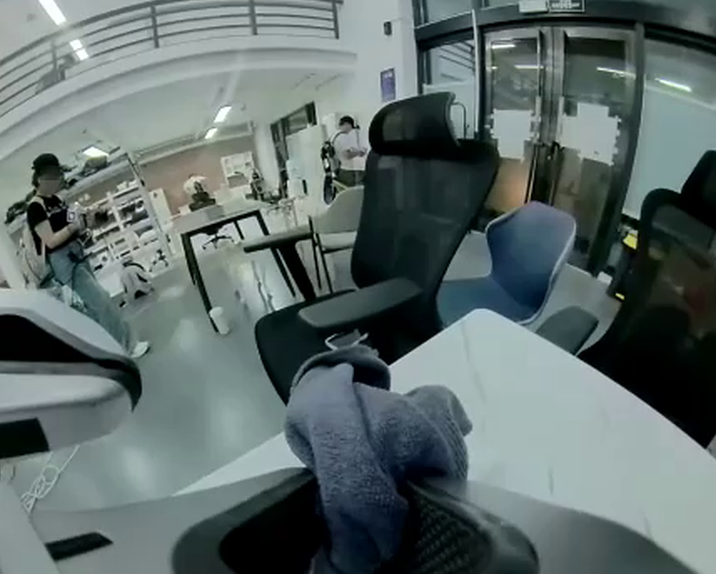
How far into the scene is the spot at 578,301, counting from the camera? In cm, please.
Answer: 174.7 centimetres
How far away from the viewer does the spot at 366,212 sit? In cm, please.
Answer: 93.3 centimetres
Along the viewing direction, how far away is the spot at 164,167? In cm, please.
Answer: 460.6 centimetres
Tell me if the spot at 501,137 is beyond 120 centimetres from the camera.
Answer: yes
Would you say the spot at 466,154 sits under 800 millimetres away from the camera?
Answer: yes
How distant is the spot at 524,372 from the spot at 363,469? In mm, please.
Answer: 278 millimetres
